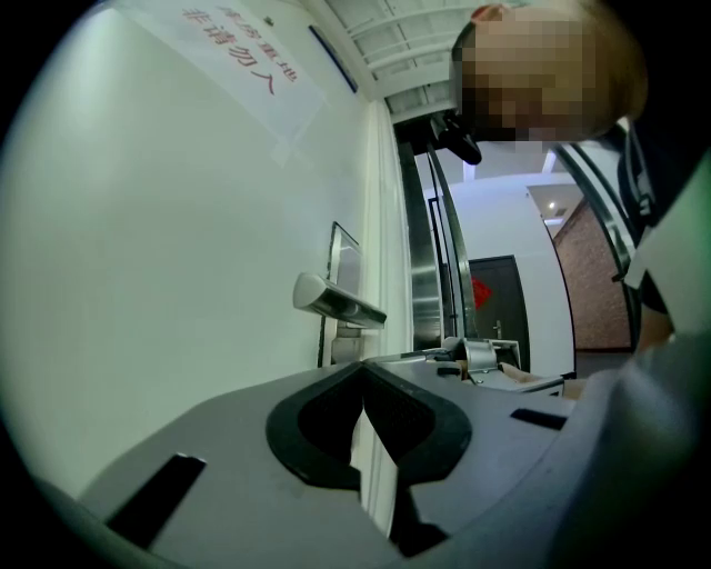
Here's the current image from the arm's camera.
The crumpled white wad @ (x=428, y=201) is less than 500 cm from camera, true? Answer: Not visible
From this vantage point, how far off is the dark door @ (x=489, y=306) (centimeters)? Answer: 220.4
